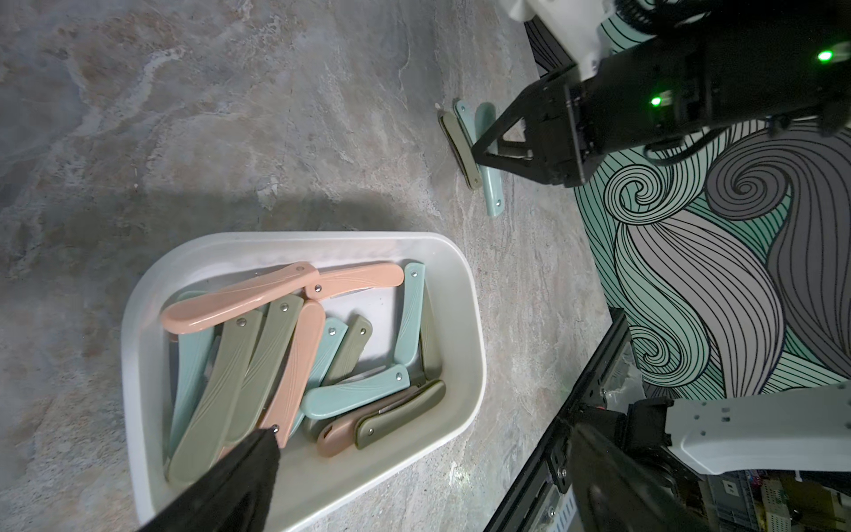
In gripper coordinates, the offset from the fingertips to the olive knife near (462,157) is 6 cm to the right, 4 cm up and 36 cm forward.
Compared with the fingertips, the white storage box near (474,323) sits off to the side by 5 cm to the right.
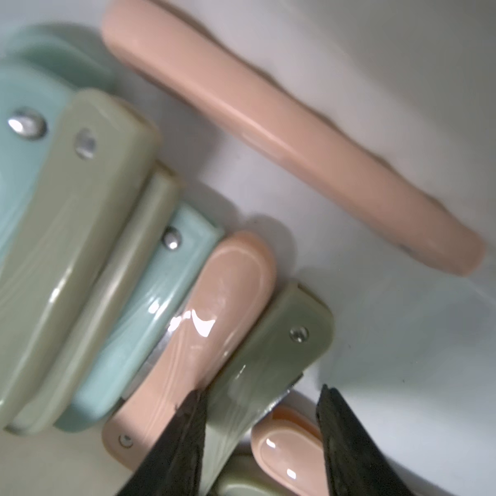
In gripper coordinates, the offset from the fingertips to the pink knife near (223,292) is 1 cm to the left, 4 cm up and 1 cm forward.
